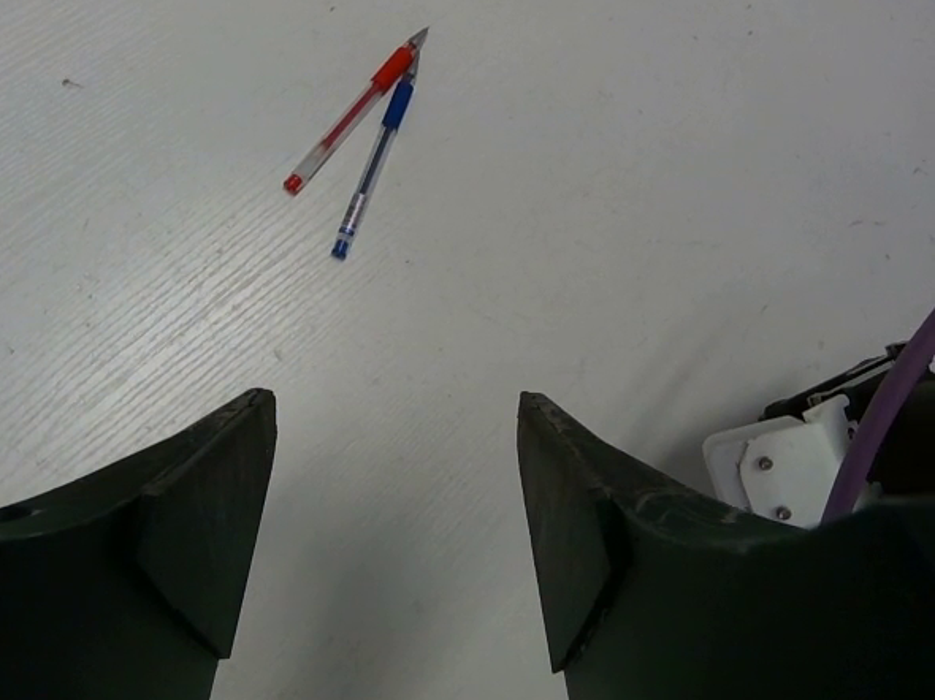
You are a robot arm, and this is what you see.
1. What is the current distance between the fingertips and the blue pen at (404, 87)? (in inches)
Close to 10.7 in.
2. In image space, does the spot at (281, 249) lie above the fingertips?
Yes.
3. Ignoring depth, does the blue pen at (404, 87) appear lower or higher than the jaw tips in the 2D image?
The blue pen at (404, 87) is higher in the 2D image.
